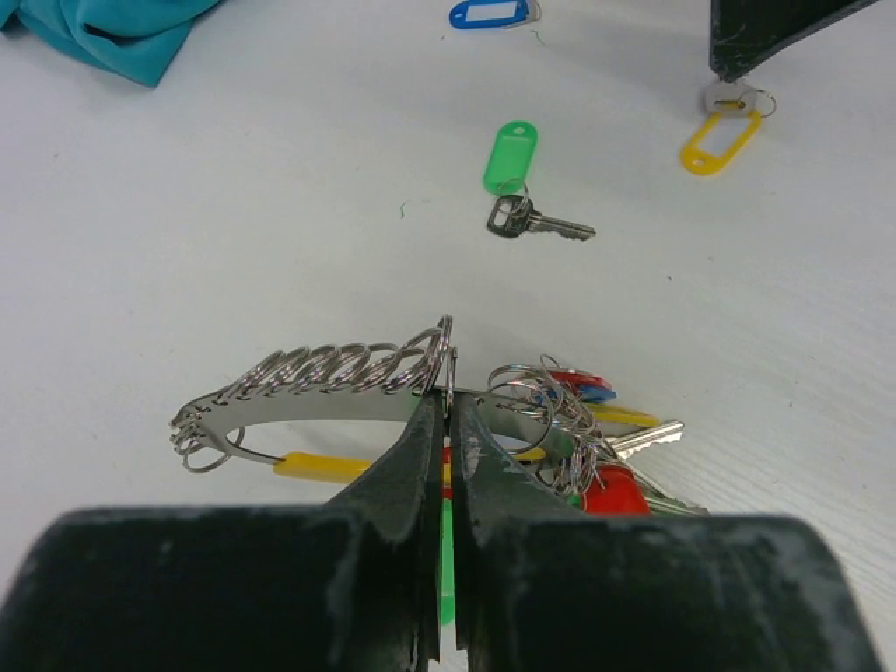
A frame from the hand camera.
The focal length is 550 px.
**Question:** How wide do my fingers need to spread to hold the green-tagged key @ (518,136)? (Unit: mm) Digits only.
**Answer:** 21

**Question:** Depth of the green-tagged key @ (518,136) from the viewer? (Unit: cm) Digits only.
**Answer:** 28.8

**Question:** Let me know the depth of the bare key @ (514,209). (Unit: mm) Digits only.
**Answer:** 271

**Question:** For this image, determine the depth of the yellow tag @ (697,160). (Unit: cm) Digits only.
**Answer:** 26.5

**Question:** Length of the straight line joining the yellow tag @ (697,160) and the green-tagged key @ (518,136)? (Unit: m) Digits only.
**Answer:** 0.090

